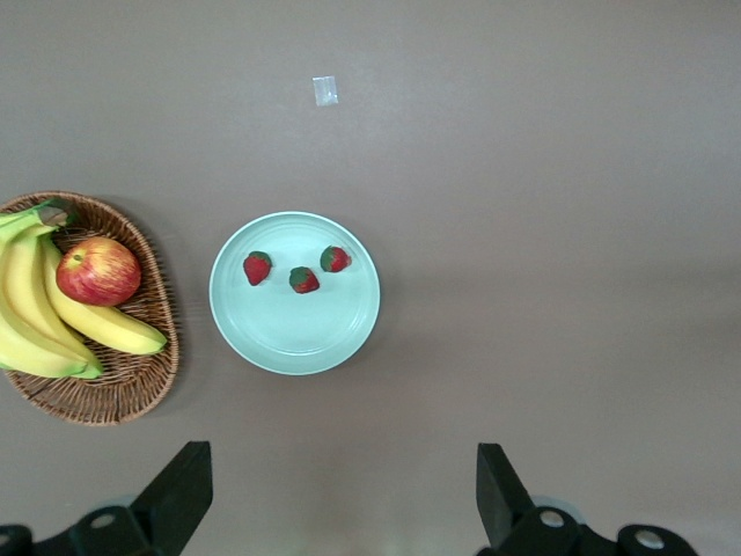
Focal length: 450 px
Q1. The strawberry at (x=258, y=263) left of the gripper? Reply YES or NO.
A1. YES

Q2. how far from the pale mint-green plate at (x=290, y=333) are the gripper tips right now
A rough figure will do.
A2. Looks like 40 centimeters.

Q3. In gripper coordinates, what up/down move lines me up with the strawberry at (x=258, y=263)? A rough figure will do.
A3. It's 5 centimeters up in the gripper's frame.

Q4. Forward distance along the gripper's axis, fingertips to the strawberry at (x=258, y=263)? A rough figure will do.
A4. It's 35 centimeters.

